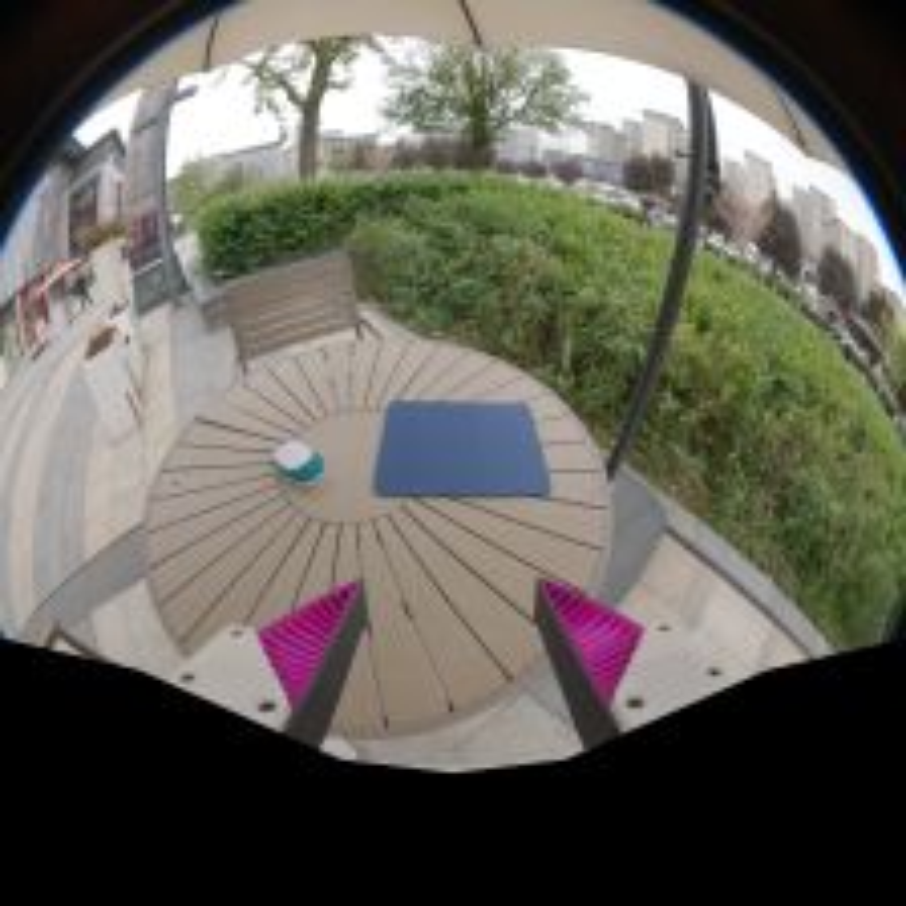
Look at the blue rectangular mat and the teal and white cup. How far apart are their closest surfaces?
74 millimeters.
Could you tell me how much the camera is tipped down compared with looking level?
46°.
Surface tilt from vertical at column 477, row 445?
90°.
